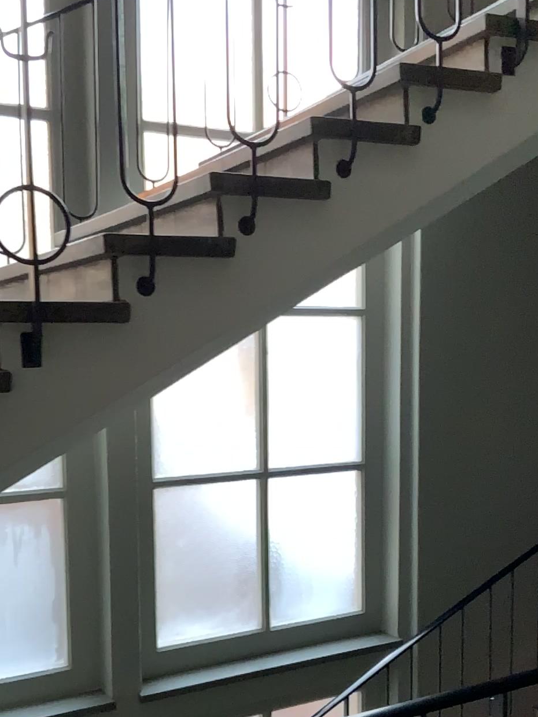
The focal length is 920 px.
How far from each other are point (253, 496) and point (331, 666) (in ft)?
3.27

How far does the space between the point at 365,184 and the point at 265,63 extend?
235 cm

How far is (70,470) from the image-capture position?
14.0 feet

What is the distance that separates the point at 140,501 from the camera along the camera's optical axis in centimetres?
425

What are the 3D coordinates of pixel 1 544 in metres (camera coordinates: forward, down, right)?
(4.17, 0.84, -1.21)

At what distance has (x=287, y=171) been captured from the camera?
253 centimetres

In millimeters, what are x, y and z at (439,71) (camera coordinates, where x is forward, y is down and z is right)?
(2830, -860, 514)

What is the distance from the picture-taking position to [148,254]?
244 cm

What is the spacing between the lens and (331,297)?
196 inches

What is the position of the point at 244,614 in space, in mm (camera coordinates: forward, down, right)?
(4800, 1347, -131)

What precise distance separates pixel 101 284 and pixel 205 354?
1.12 feet

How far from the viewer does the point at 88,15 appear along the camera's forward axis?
417 centimetres

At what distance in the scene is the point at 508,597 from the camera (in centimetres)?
486

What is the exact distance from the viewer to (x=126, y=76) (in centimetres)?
423

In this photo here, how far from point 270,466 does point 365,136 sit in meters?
2.49

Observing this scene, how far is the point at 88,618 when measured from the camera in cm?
428
